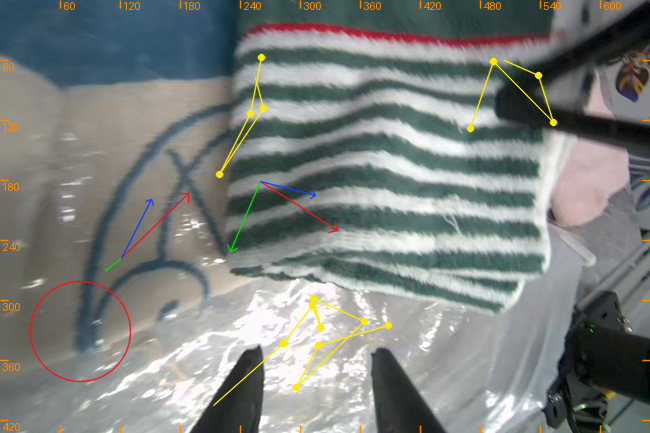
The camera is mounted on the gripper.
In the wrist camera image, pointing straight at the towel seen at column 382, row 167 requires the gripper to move up.
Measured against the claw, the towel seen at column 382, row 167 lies right.
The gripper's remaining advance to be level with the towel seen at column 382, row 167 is 5.9 cm.
